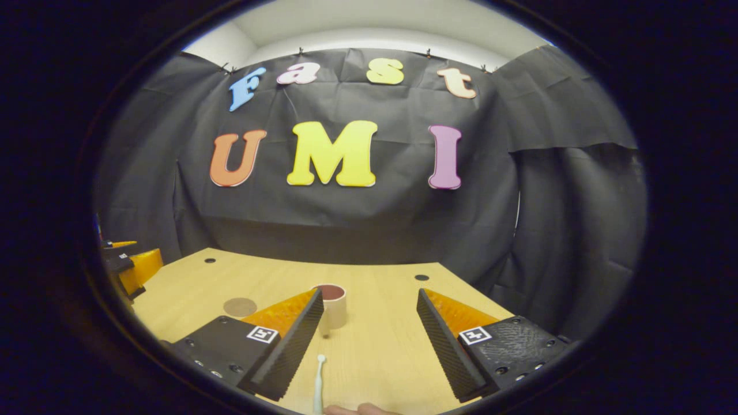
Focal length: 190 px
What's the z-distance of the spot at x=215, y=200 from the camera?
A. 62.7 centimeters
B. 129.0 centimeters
A. 62.7 centimeters
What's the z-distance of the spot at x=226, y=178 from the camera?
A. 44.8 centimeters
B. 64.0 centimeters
B. 64.0 centimeters
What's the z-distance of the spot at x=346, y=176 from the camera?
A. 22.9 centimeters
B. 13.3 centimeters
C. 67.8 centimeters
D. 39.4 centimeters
C. 67.8 centimeters
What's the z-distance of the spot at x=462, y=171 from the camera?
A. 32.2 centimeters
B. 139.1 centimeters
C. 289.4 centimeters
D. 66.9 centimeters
D. 66.9 centimeters
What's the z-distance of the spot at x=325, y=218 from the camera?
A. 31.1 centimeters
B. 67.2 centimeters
B. 67.2 centimeters
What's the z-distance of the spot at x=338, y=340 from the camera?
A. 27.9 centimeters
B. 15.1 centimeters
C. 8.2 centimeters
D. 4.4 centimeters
A. 27.9 centimeters
